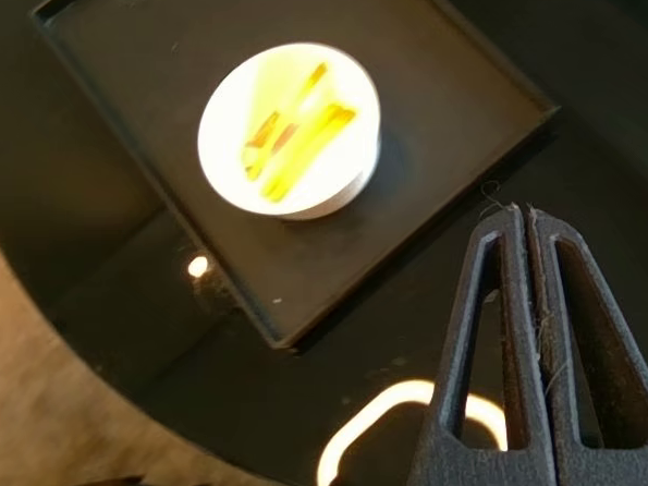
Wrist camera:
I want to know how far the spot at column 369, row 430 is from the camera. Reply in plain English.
In this image, the depth of the spot at column 369, row 430 is roughly 44.0 centimeters.
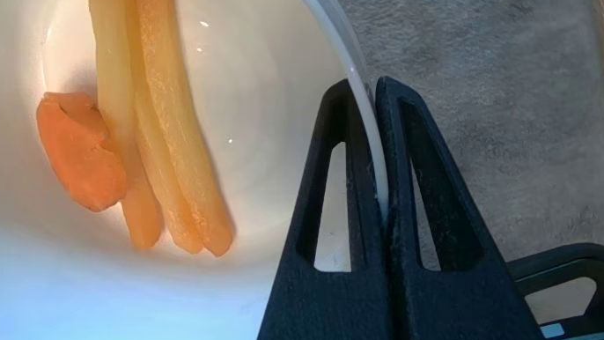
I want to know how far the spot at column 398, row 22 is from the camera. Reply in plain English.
In this image, the depth of the spot at column 398, row 22 is roughly 70.1 centimeters.
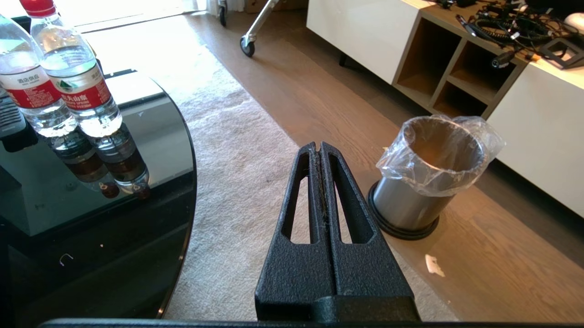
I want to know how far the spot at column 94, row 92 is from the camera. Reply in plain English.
In this image, the depth of the spot at column 94, row 92 is roughly 44.1 centimeters.
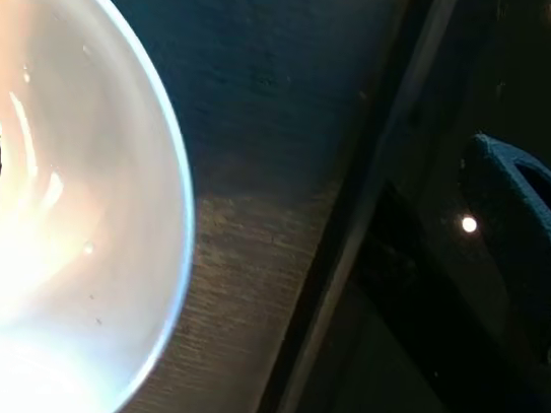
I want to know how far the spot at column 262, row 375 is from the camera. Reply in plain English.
In this image, the depth of the spot at column 262, row 375 is roughly 17.7 centimeters.
